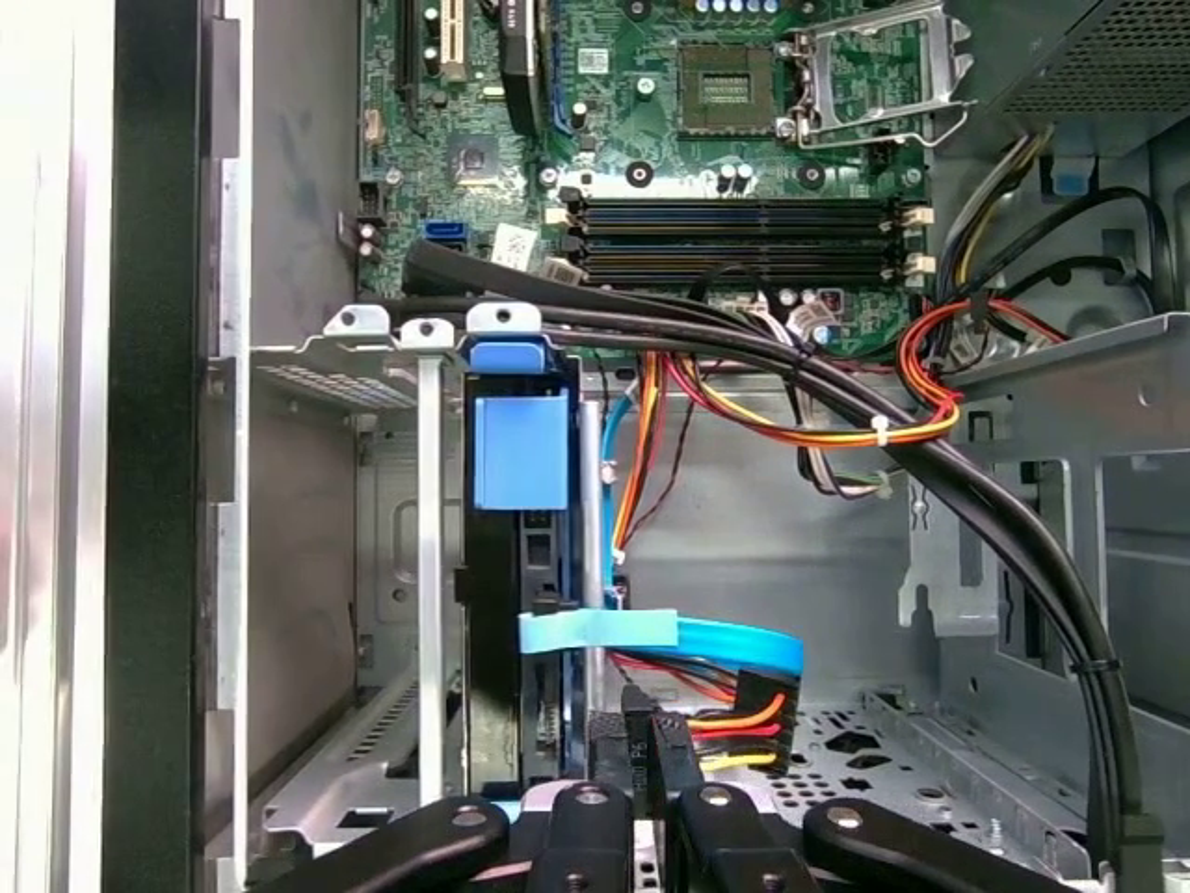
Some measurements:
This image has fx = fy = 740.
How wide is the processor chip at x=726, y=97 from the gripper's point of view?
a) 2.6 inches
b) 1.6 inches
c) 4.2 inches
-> b
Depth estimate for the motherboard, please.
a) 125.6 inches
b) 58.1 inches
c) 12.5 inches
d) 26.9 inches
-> c
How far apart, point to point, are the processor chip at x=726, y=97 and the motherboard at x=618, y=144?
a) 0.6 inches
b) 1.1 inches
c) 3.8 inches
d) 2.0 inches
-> d
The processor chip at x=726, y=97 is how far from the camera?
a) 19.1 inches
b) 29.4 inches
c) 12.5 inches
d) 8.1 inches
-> c
